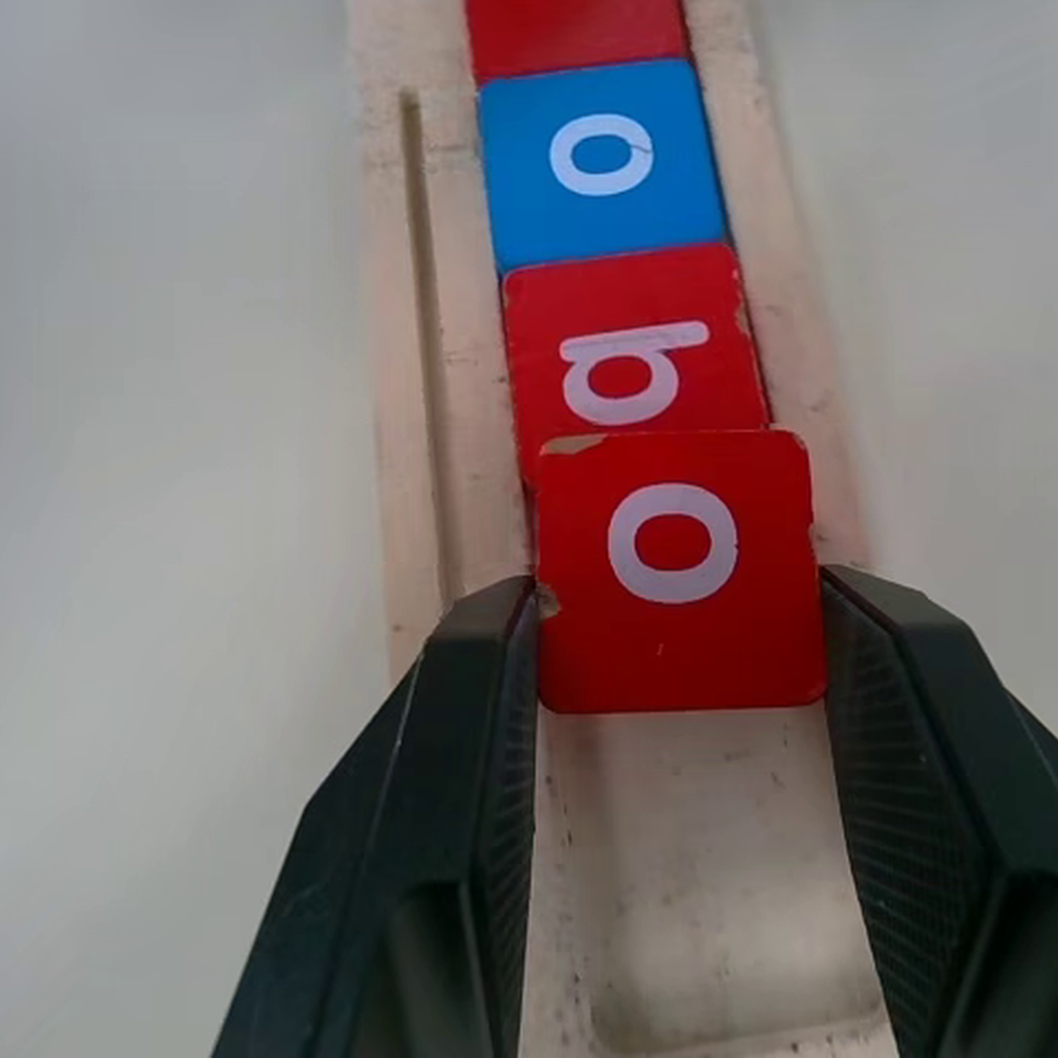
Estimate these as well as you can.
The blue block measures 3.0 cm across.
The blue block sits 11.8 cm from the camera.
